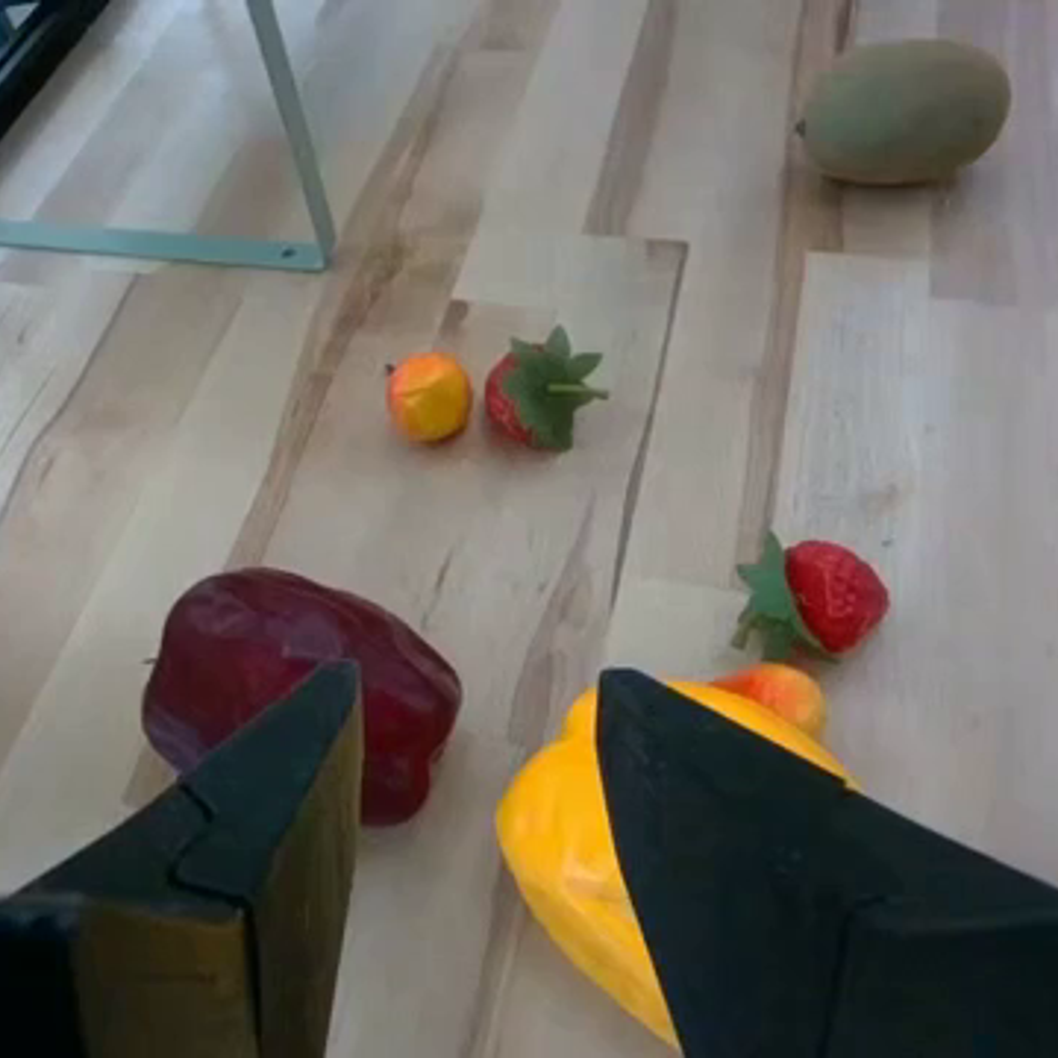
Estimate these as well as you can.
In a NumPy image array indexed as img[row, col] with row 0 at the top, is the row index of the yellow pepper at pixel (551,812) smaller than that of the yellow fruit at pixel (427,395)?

no

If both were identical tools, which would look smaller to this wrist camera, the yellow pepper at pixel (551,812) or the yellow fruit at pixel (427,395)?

the yellow fruit

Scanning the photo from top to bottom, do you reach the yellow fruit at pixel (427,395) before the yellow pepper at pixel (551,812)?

yes

